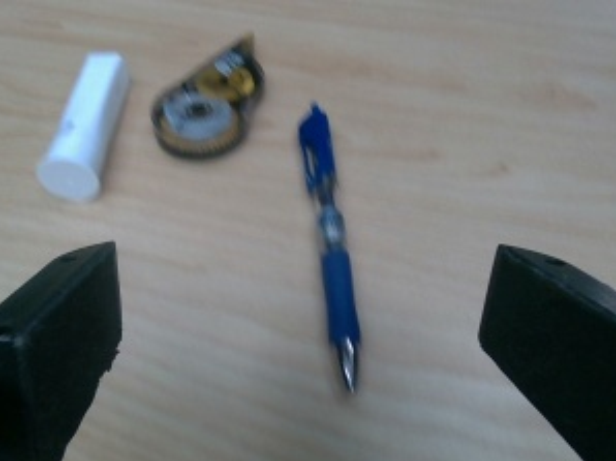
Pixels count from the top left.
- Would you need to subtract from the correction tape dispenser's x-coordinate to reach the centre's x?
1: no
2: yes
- 1
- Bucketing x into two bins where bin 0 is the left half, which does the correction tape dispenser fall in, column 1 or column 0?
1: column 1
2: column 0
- 2
